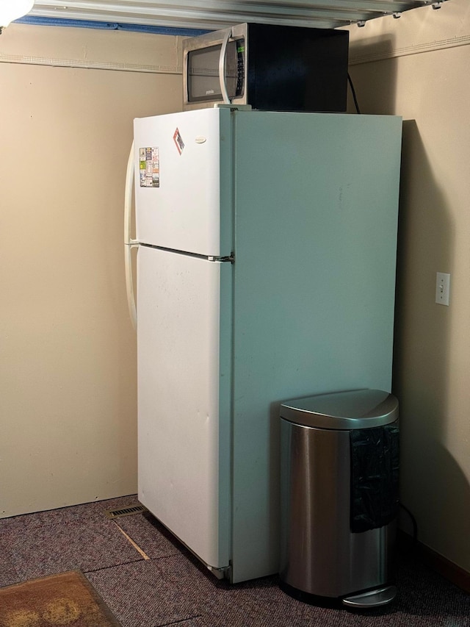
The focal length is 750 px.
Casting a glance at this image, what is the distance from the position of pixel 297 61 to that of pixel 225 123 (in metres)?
0.46

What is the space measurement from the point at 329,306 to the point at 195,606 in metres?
1.19

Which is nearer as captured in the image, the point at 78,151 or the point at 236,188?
the point at 236,188

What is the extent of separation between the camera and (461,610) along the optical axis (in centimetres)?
266

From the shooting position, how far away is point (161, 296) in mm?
3027

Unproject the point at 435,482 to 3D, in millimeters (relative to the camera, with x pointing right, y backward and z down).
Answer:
(782, -2926, 658)

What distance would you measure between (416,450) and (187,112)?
159 cm

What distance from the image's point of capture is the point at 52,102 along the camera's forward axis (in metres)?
3.22

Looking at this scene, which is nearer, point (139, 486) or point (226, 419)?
point (226, 419)

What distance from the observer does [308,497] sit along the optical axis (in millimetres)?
2648

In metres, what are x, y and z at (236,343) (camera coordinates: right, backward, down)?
(0.01, -2.68, 0.11)

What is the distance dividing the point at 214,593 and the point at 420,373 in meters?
1.15

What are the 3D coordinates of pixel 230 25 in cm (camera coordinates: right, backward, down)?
(-2, -322, -123)

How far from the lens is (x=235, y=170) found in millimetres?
2574

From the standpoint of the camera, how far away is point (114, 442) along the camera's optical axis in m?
3.57

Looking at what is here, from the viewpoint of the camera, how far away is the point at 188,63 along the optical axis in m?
2.98

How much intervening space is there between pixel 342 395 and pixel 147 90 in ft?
5.38

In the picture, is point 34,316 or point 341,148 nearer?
point 341,148

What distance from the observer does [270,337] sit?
2734mm

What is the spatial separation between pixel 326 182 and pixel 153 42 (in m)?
1.20

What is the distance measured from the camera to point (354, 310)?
9.41 feet
